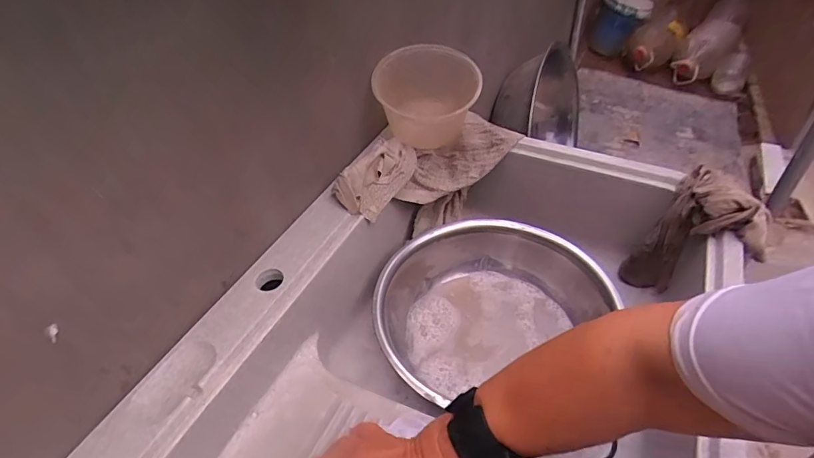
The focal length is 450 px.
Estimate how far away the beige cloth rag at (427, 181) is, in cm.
75.2
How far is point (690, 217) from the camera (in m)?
0.617
